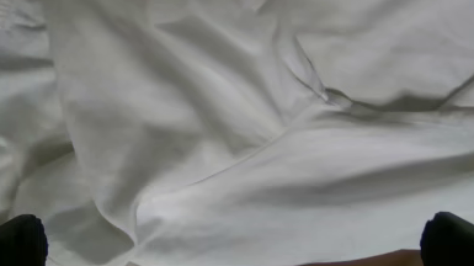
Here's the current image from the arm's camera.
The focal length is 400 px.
**Question:** What lateral offset separates the white cloth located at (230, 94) from the gripper's fingertips?
**Answer:** Left: 0.1 in

**Question:** What is the projected distance from the fingertips to the white cloth along the approach direction?
**Answer:** 5.3 in

